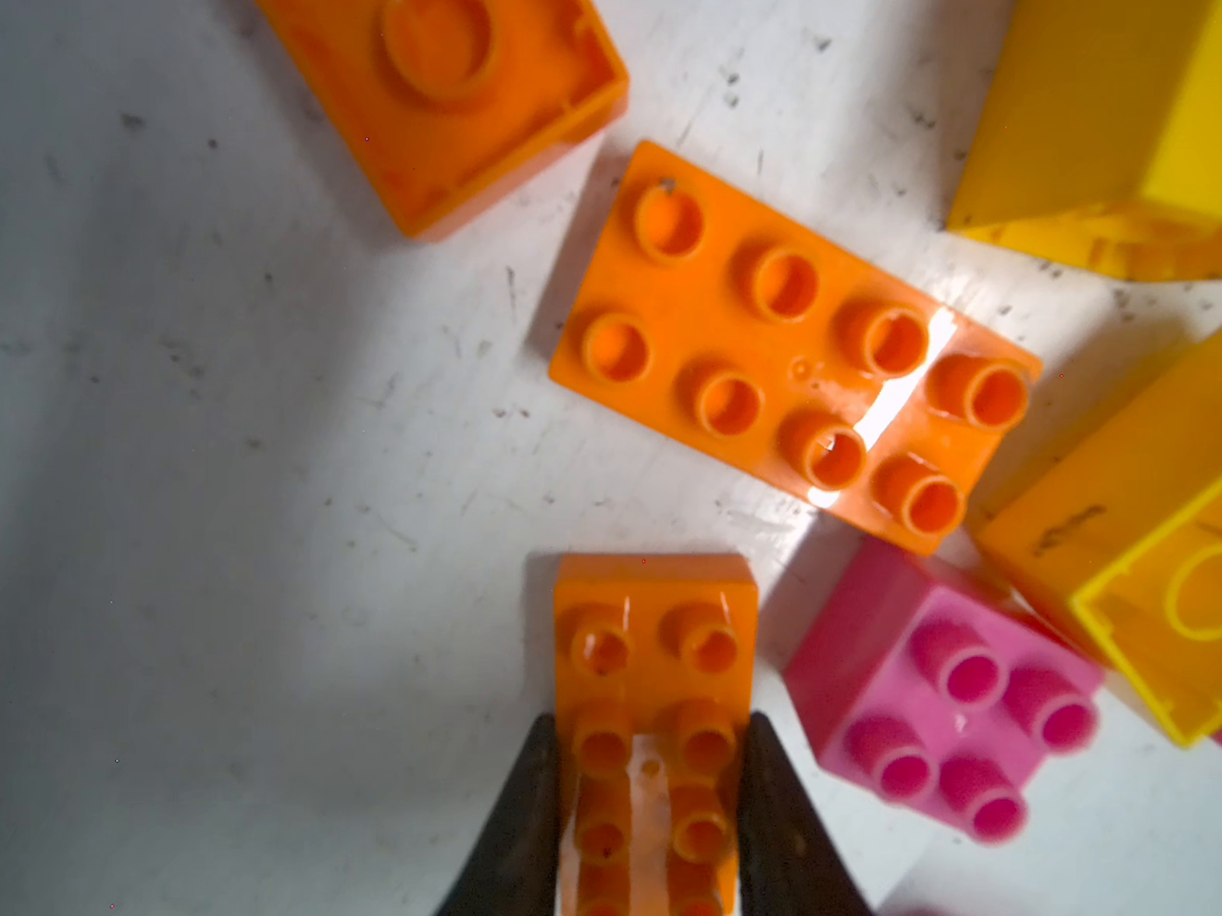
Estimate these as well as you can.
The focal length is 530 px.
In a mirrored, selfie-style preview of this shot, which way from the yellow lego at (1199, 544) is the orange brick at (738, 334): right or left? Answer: right
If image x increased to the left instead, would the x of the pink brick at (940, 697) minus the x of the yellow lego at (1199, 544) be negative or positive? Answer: positive
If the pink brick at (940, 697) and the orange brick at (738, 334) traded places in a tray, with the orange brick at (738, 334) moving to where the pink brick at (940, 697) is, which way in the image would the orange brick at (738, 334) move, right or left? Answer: right
